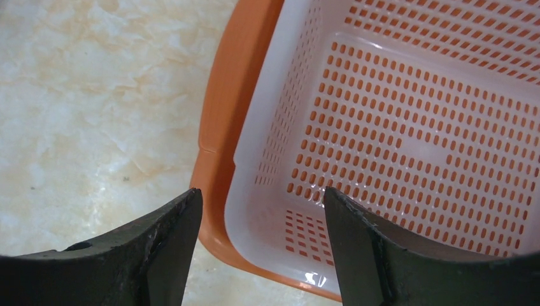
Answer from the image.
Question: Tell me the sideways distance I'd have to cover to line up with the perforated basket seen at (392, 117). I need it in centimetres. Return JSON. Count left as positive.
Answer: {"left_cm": -13.6}

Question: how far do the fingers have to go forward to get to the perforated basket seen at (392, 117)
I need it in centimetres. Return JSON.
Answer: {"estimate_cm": 14.0}

